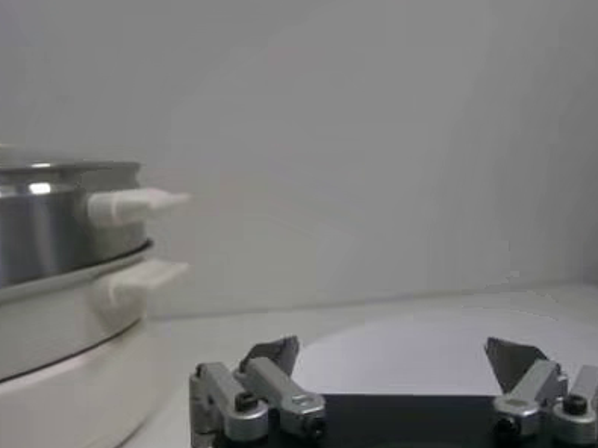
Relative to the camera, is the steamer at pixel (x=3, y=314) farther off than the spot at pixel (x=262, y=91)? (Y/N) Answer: N
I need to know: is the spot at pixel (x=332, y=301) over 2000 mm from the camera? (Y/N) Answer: N
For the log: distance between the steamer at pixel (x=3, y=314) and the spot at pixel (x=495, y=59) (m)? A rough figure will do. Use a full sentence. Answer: As the crow flies, the steamer at pixel (x=3, y=314) to the spot at pixel (x=495, y=59) is 0.63 m.
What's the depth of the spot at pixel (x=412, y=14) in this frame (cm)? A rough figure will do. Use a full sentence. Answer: Relative to the camera, the spot at pixel (x=412, y=14) sits at a depth of 66 cm.
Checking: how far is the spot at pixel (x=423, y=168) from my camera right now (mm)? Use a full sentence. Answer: In this image, the depth of the spot at pixel (x=423, y=168) is roughly 693 mm.
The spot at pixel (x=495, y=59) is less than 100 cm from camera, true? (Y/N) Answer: Y
